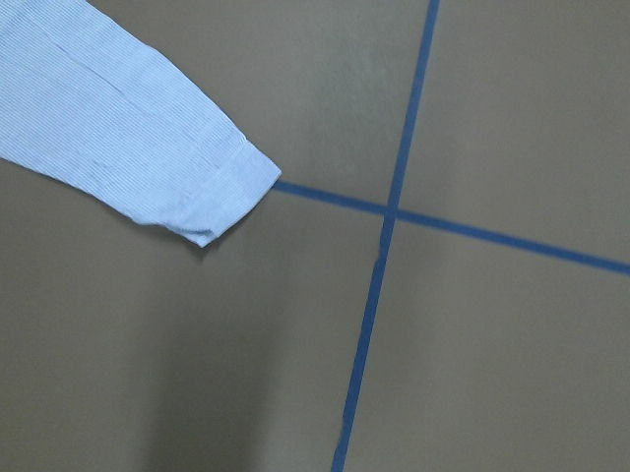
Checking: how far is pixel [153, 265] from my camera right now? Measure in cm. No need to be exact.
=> The camera is separated from pixel [153, 265] by 40 centimeters.
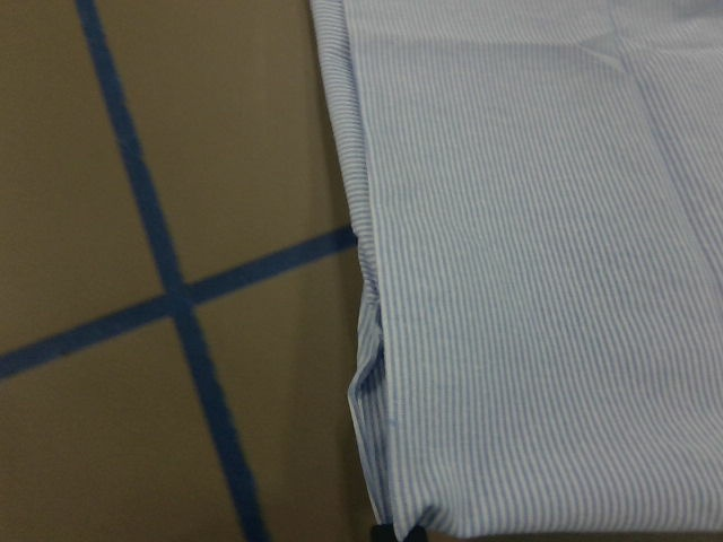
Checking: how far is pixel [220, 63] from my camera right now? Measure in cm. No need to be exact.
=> The camera is separated from pixel [220, 63] by 25 centimeters.
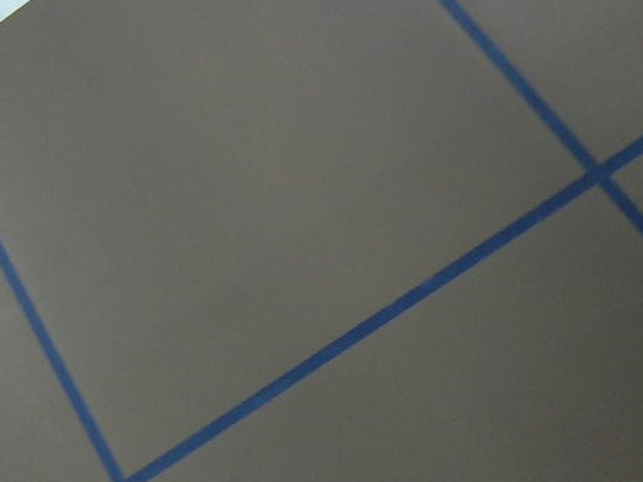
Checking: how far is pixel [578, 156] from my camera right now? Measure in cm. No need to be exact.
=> The camera is separated from pixel [578, 156] by 45 centimeters.
